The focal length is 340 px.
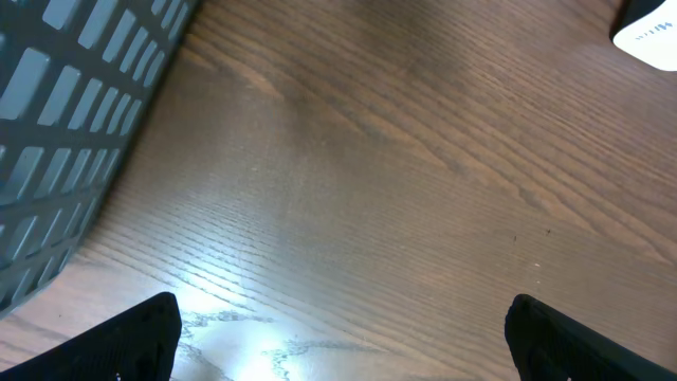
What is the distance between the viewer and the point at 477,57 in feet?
1.06

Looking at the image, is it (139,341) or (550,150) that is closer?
(139,341)

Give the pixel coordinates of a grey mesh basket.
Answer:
(63,106)

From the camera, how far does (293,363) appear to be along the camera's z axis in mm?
306

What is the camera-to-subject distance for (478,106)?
32.5 centimetres

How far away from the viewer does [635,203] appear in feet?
1.21

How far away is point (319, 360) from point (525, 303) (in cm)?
26.3

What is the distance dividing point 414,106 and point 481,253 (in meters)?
0.16

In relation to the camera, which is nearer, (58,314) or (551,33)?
(58,314)

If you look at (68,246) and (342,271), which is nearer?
(68,246)

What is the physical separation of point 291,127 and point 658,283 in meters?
0.43

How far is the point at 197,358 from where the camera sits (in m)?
0.29

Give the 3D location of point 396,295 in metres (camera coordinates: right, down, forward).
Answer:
(0.052, 0.097, 0.321)

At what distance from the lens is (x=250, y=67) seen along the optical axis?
0.933 feet

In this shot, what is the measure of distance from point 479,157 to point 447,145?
1.38 inches

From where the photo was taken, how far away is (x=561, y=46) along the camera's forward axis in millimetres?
338

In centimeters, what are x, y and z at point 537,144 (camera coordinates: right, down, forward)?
(19.6, -4.7, 34.0)

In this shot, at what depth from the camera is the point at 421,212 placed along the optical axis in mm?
320
